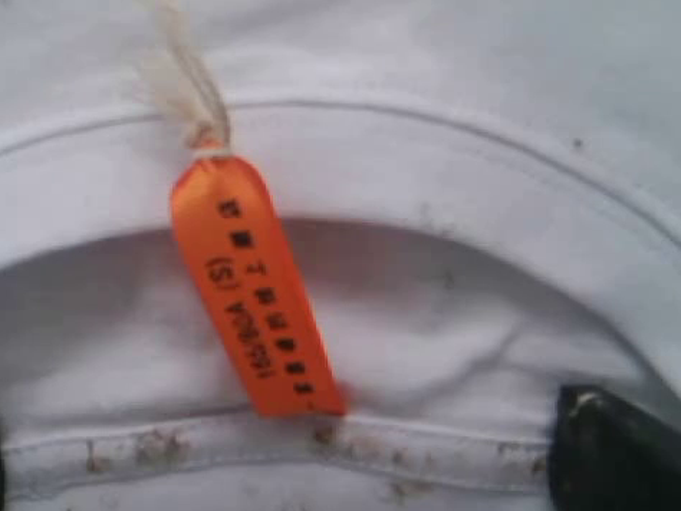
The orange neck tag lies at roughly 10cm from the camera.
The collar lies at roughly 13cm from the camera.
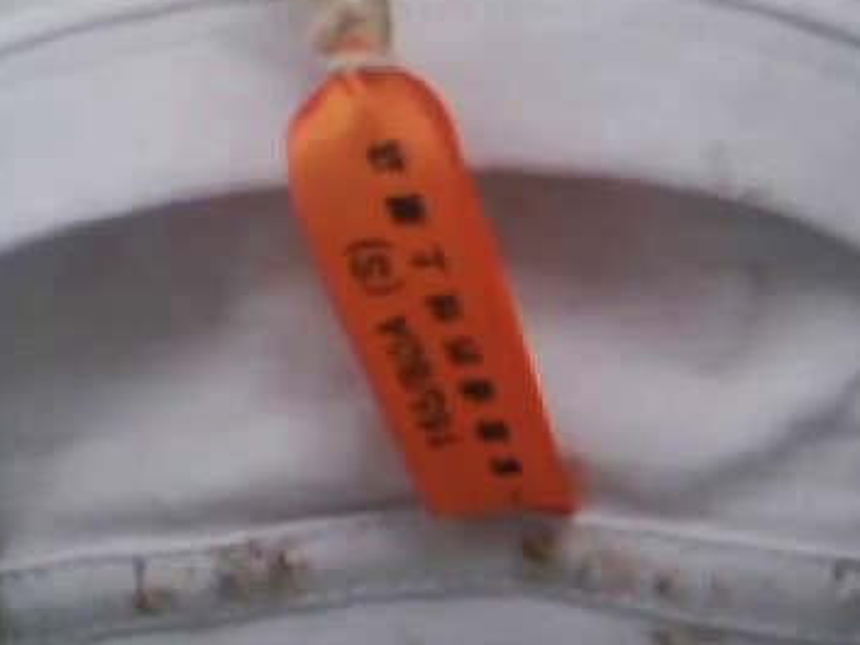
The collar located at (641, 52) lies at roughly 11cm from the camera.
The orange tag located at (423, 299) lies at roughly 10cm from the camera.
